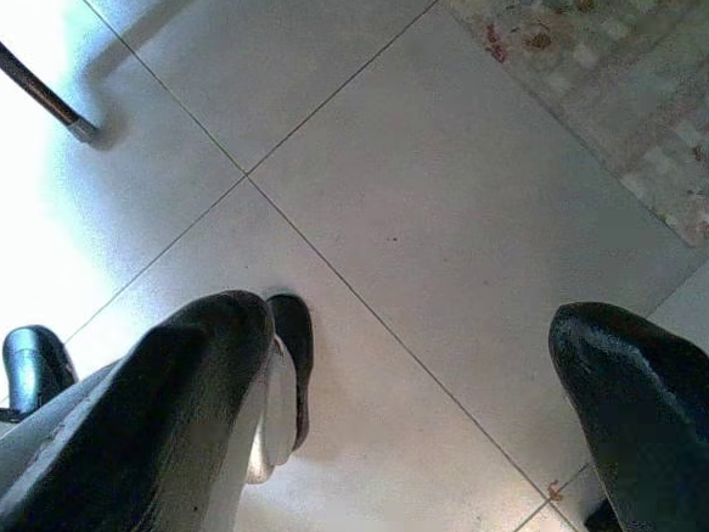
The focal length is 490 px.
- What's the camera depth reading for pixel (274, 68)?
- around 63.1 centimetres
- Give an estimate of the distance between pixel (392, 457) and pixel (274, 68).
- around 52.4 centimetres
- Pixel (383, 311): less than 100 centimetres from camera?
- yes
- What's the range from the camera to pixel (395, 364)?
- around 64.4 centimetres
